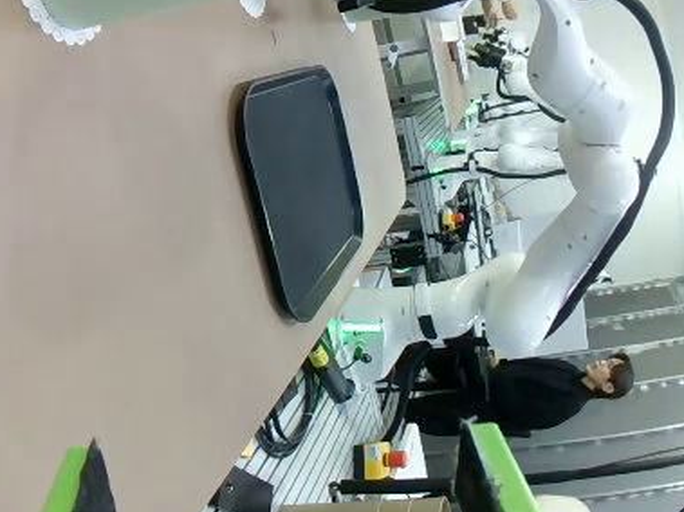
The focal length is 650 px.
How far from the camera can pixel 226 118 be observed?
60.7 cm

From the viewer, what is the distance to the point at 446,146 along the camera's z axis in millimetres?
3190

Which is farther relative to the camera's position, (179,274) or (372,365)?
(372,365)

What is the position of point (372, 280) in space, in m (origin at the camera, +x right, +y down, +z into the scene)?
(0.122, 0.097, 2.596)

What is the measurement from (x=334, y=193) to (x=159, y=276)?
1.414 ft

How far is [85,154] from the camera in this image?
40.3 cm

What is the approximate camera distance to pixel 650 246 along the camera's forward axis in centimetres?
557.4

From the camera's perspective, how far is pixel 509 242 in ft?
9.92

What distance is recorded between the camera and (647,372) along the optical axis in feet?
16.04

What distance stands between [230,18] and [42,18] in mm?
292

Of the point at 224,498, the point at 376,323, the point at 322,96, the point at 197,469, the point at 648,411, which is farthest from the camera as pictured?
the point at 648,411

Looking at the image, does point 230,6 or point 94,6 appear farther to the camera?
point 230,6

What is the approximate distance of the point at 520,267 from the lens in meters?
1.14

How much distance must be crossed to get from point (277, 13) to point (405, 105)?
2.26 metres

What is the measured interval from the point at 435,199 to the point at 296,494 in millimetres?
2005

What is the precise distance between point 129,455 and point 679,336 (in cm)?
573.2

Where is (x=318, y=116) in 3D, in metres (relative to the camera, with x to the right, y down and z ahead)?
(-0.030, -0.182, 0.843)

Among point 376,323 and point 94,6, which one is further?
point 376,323

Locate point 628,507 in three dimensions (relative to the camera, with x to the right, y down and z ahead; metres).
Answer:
(1.778, 1.557, 3.582)

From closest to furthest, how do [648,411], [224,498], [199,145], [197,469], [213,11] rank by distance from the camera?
[197,469] → [199,145] → [213,11] → [224,498] → [648,411]

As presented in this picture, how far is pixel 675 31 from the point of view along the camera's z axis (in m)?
4.55

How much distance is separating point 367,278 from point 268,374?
1.98 m

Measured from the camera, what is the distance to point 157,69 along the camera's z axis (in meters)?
0.50
